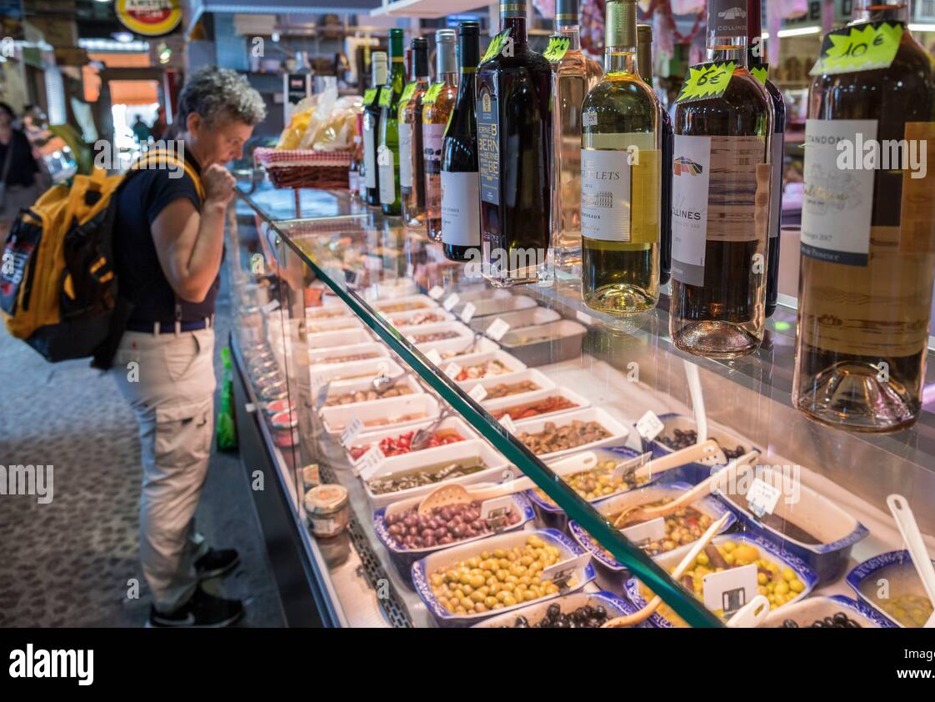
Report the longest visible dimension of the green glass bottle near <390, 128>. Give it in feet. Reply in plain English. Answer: The object referred to as the green glass bottle near <390, 128> is roughly 1.0 ft long.
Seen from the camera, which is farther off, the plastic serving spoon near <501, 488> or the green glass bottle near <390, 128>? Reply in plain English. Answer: Out of the plastic serving spoon near <501, 488> and the green glass bottle near <390, 128>, the one further from the camera is the green glass bottle.
